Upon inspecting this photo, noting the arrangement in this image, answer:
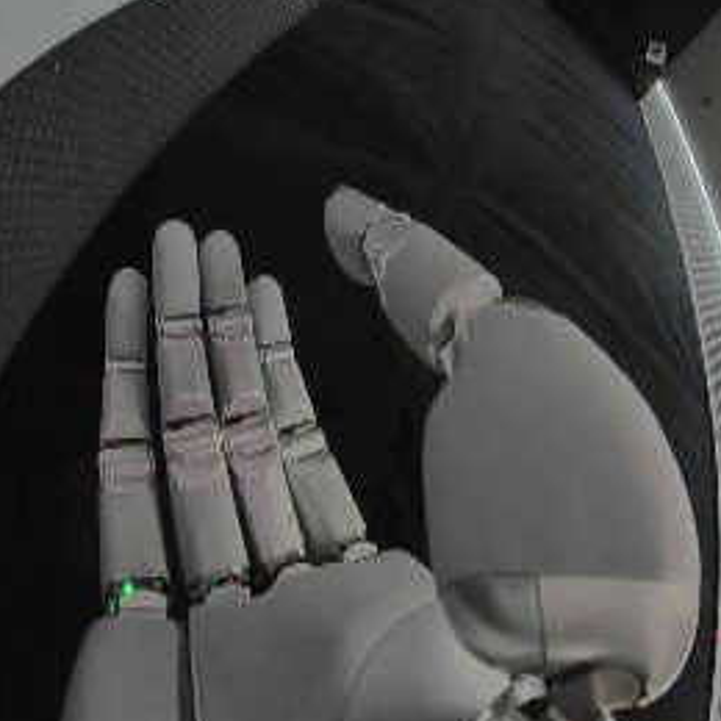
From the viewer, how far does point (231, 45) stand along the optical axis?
0.312 m

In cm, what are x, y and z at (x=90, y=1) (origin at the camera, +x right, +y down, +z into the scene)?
(-14.5, -14.8, 13.1)

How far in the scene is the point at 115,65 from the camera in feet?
0.589

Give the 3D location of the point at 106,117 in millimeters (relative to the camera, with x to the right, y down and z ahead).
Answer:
(-173, -128, 198)

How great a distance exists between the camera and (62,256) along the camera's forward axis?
21.7 centimetres

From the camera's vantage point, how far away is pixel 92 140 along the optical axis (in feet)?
0.643

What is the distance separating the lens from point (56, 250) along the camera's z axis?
8.19 inches

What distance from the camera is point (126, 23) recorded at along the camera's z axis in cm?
16.8

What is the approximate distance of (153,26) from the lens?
194 millimetres

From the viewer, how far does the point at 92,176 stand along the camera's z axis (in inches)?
8.44

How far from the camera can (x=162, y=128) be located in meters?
0.275

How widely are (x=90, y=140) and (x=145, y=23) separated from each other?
7.2 cm

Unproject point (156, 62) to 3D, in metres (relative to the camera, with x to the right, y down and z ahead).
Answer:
(-0.153, -0.174, 0.219)
